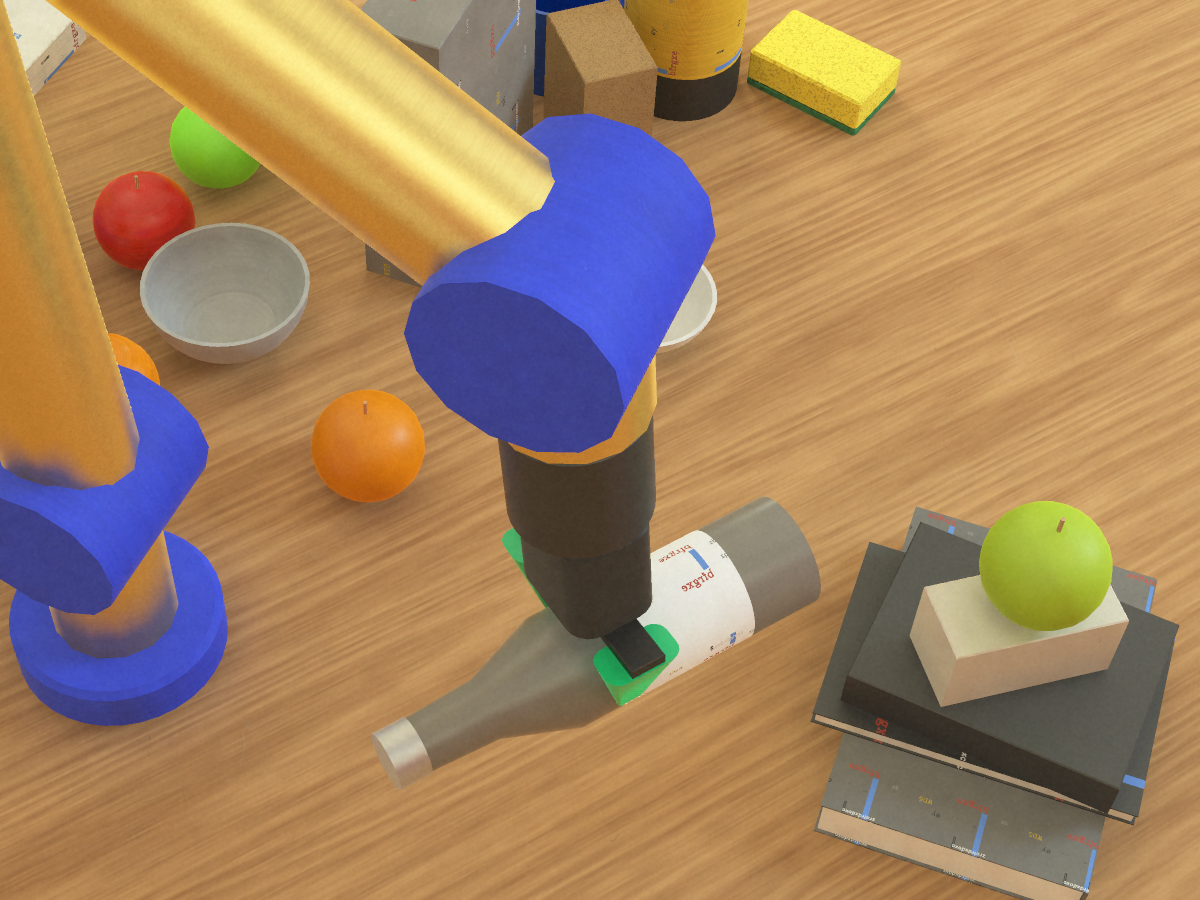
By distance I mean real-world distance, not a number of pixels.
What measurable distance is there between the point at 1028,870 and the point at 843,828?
0.103 metres

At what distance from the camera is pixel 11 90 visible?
2.824 ft

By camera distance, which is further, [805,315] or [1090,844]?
[805,315]

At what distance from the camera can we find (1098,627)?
109.5 centimetres

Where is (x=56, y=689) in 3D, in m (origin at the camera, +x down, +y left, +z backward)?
(0.134, 0.303, -1.142)

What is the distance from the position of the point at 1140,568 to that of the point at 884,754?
23.6 cm

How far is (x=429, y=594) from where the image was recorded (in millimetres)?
1230

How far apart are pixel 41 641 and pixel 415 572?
0.223 m

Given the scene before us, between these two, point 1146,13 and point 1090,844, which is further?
point 1146,13

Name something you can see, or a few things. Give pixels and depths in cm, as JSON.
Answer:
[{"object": "sponge", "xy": [823, 72], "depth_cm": 148.7}]

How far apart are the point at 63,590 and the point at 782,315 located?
537 millimetres

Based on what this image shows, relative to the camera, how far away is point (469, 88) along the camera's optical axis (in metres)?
1.288

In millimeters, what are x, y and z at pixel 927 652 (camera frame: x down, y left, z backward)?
(111, -179, -1121)

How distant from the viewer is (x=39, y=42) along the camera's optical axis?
1.477 metres

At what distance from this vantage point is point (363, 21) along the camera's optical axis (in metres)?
0.772

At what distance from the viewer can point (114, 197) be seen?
1.341 meters

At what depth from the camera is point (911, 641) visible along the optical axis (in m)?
1.143

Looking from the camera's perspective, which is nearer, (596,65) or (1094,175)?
(596,65)
